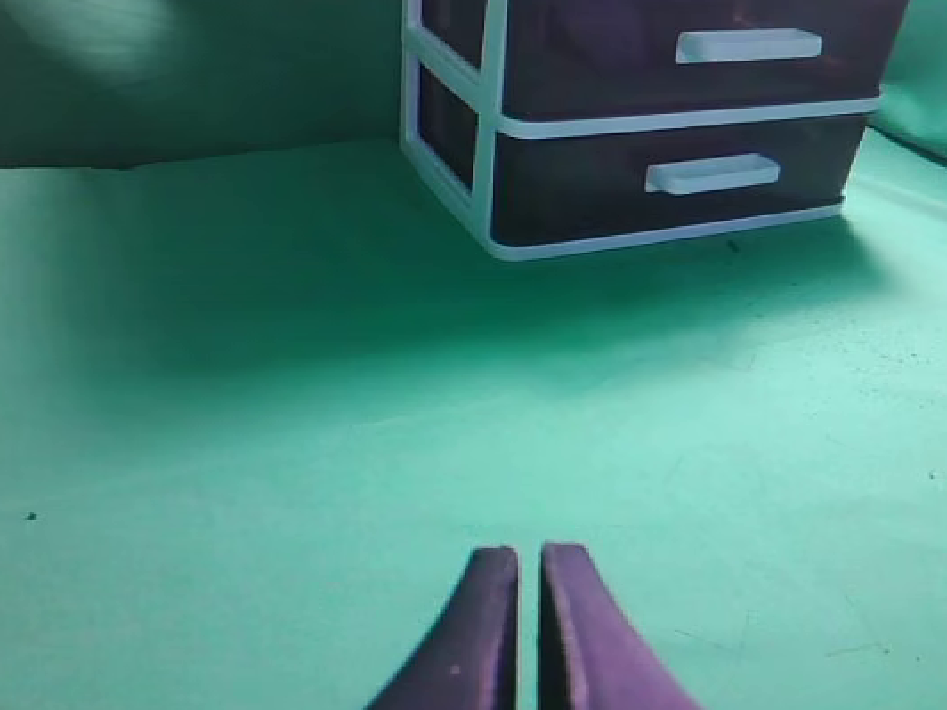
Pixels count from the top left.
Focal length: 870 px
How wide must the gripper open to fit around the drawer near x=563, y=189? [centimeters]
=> 7.5 cm
